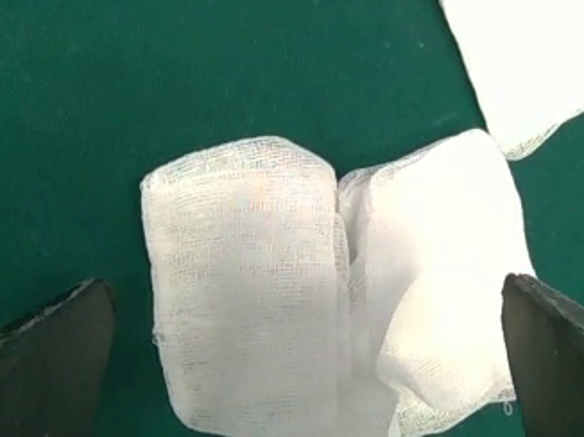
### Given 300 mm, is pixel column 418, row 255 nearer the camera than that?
Yes

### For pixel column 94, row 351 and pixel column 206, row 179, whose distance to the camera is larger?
Pixel column 206, row 179

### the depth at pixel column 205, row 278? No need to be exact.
Approx. 176 mm

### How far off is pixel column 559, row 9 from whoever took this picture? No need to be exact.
Approx. 193 mm

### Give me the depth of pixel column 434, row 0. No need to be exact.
Approx. 186 mm

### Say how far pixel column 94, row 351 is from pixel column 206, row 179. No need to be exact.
Approx. 51 mm

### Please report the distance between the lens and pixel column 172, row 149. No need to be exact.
Approx. 174 mm

